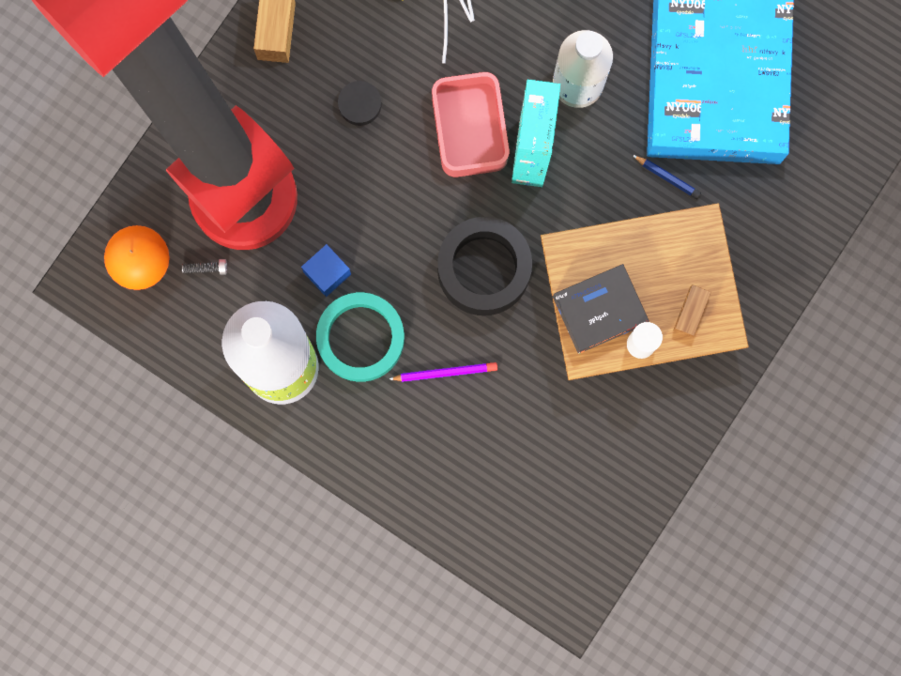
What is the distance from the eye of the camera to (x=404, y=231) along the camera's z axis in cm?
217.4

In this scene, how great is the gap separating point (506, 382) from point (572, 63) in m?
0.38

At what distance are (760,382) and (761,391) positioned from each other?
1.5 centimetres

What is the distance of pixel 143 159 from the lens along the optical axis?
2183mm

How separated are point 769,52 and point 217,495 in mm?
1226

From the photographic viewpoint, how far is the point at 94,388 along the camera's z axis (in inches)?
115.44

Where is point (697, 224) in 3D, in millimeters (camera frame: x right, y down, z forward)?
(290, -132, 2115)

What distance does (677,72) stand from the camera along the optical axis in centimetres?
214.5

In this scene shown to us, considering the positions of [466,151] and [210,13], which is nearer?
[466,151]

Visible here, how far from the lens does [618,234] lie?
6.933ft

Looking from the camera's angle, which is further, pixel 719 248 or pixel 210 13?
pixel 210 13

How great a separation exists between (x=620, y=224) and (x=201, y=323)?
512 millimetres

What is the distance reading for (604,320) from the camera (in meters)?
2.07

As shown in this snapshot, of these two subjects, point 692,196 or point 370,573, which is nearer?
point 692,196

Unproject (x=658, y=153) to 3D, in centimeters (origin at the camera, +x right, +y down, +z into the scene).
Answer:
(25.0, -22.1, 216.9)

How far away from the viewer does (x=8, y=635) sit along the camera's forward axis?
113.33 inches

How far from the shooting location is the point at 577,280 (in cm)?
210.5
